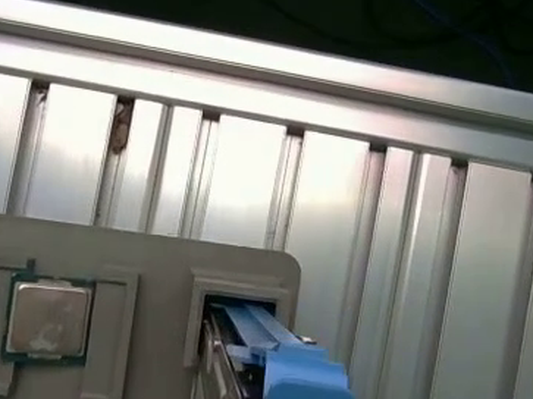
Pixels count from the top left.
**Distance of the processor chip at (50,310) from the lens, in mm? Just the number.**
245

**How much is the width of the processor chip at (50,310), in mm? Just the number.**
32

